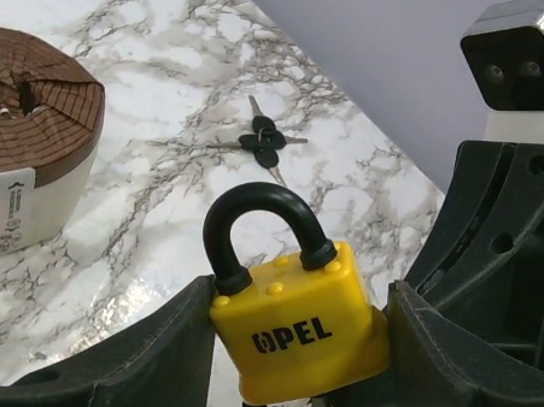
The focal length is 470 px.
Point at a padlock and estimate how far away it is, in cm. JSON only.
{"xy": [299, 326], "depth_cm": 13.0}
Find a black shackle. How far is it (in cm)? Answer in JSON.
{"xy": [256, 196], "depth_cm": 12.6}
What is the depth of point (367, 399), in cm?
15.3
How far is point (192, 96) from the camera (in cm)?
50.6
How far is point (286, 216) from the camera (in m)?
0.128
